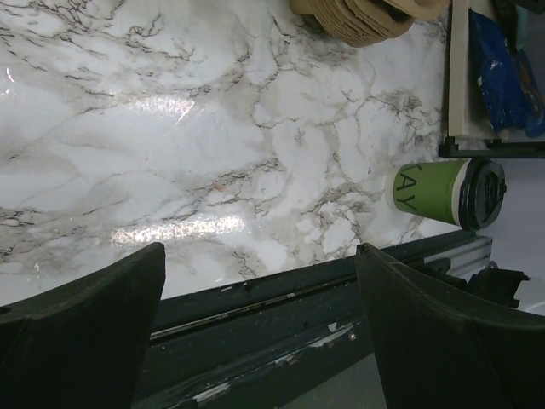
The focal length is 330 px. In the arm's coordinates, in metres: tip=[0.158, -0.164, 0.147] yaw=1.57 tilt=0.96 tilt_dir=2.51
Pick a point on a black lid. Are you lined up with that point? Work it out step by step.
Black lid: at (483, 187)
Spot straight below the gripper: (150, 212)
Error right in the image ≈ 0.337 m
Error up in the image ≈ 0.006 m
Image right, in the arm's axes = (cos(yaw), sin(yaw)) = (cos(1.57), sin(1.57)) = (0.001, 1.000)
Image up, in the arm's axes = (-sin(yaw), cos(yaw)) = (-1.000, 0.001)
Move = error right × image right + error up × image up = 0.337 × (0.001, 1.000) + 0.006 × (-1.000, 0.001) = (-0.006, 0.337) m
Target = tip + move = (0.158, -0.164) + (-0.006, 0.337) = (0.152, 0.173) m
Distance to move = √((-0.006)² + 0.337²) = 0.337 m
Lined up (within 0.02 m)? 0.337 ≥ 0.02, so no
